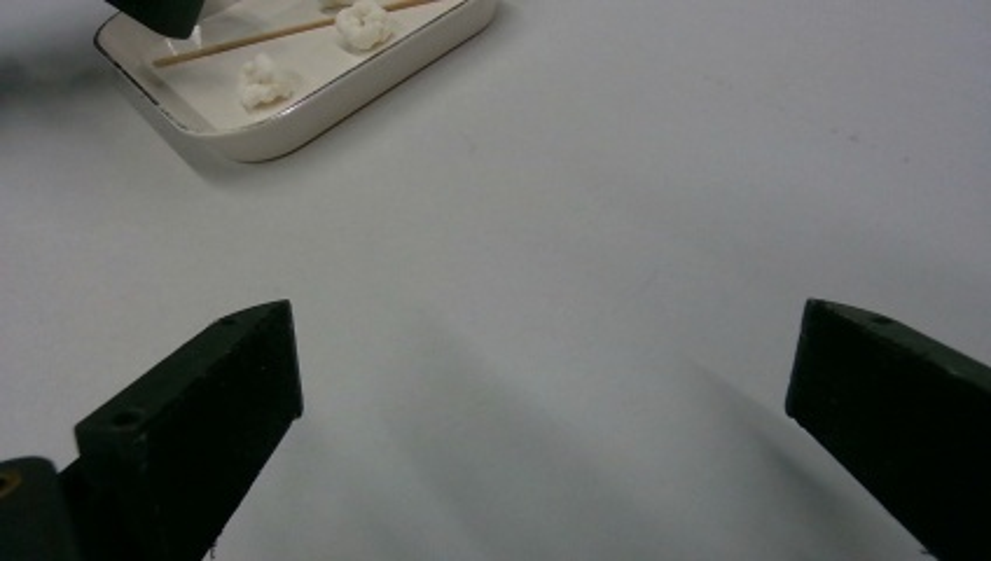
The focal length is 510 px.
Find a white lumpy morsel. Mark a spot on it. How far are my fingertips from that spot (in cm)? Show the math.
Where the fingertips would meet: at (534, 309), depth ≈ 11.2 cm
White lumpy morsel: at (267, 87), depth ≈ 19.6 cm
Ahead = object depth - fingertip depth = 19.6 - 11.2 = 8.4 cm
Right of the fingertips ≈ -9.7 cm
Down from the fingertips ≈ -8.1 cm
Straight-line distance = √(ahead² + right² + down²) = √(8.4² + (-9.7)² + (-8.1)²) = 15.2 cm
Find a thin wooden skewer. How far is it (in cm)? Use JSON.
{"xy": [227, 45], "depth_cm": 24.0}
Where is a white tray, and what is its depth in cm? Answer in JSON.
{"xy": [188, 92], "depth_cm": 21.9}
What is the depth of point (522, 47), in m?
0.206
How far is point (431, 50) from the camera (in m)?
0.200
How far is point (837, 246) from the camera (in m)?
0.130
